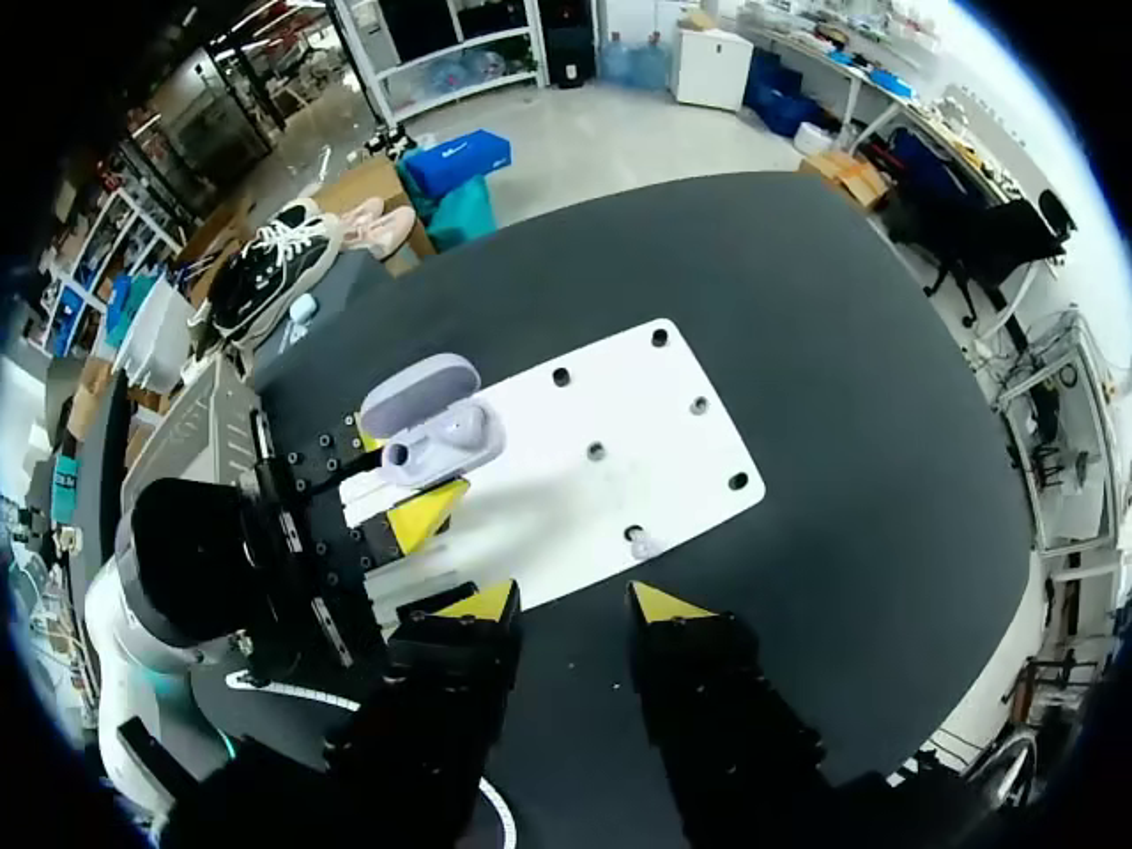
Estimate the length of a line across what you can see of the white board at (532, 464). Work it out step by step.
Physical span ≈ 15.6 cm
Endpoints: (498, 385), (586, 586)
Span in pixels = √((586 - 498)² + (586 - 385)²) = 219 px
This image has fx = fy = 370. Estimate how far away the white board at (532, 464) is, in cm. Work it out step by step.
Depth = focal length × physical span / span in pixels = 370 × 15.6 / 219 = 26.4 cm
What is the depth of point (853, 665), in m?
0.199
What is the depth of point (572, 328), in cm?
29.2
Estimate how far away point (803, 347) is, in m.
0.273
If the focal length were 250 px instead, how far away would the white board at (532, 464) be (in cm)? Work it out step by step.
Depth = focal length × physical span / span in pixels = 250 × 15.6 / 219 = 17.8 cm
